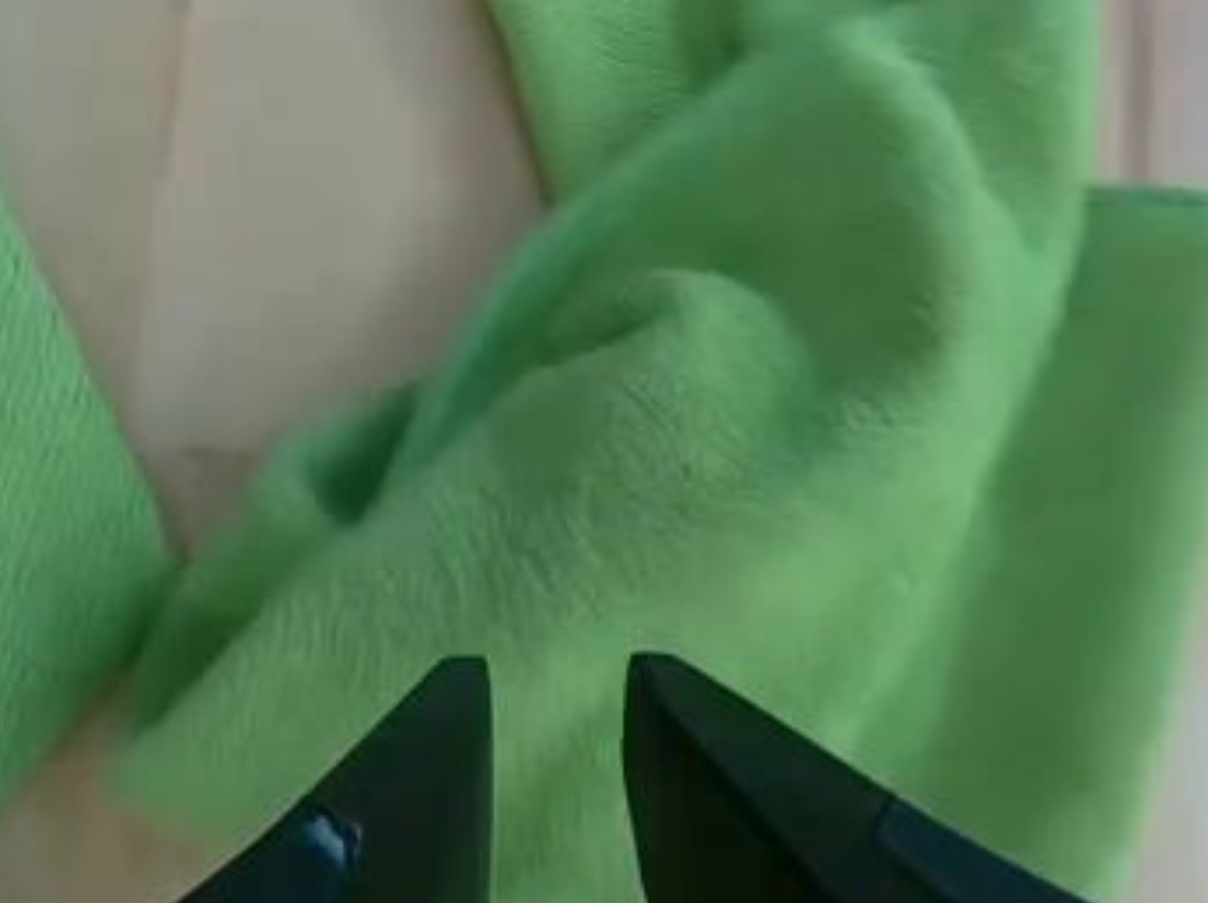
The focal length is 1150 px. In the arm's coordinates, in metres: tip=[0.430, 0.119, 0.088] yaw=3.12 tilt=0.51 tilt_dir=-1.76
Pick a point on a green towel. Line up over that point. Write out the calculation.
Green towel: pixel (807, 442)
Spot straight below the gripper: (528, 713)
Offset right in the image ≈ 0.039 m
Offset up in the image ≈ 0.037 m
Image right, in the arm's axes = (cos(yaw), sin(yaw)) = (cos(3.12), sin(3.12)) = (-1.000, 0.022)
Image up, in the arm's axes = (-sin(yaw), cos(yaw)) = (-0.022, -1.000)
Move = offset right · image right + offset up · image up = 0.039 · (-1.000, 0.022) + 0.037 · (-0.022, -1.000) = (-0.040, -0.036) m
Goal = tip + move = (0.430, 0.119) + (-0.040, -0.036) = (0.390, 0.083) m
Distance to move = √((-0.040)² + (-0.036)²) = 0.054 m
Already lined up (within 0.02 m)? 0.054 ≥ 0.02, so no
